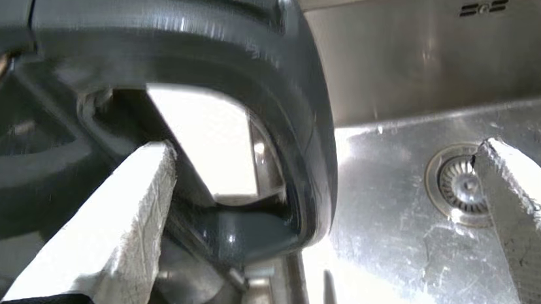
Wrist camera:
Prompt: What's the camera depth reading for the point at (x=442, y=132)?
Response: 56.1 cm

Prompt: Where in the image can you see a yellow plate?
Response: I don't see a yellow plate.

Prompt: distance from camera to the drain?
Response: 52.3 cm

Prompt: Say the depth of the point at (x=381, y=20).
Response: 42.3 cm

